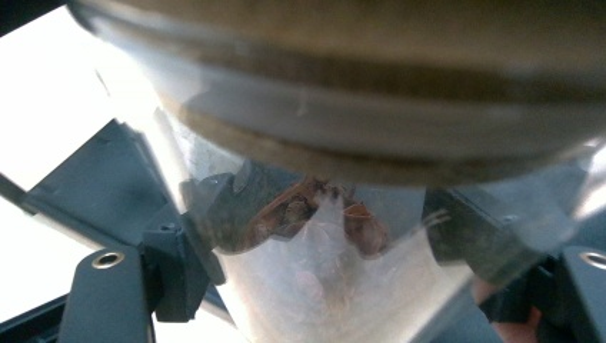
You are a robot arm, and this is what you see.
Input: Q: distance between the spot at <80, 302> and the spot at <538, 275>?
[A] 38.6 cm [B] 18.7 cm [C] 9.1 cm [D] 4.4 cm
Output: C
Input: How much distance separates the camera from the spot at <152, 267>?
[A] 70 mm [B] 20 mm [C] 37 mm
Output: A
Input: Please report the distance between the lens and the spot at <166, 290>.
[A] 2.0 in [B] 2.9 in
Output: B
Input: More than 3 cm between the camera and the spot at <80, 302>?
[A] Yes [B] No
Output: A
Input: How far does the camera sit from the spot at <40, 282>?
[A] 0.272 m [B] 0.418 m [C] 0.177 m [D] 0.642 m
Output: C
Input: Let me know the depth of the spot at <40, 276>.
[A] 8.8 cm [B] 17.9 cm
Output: B
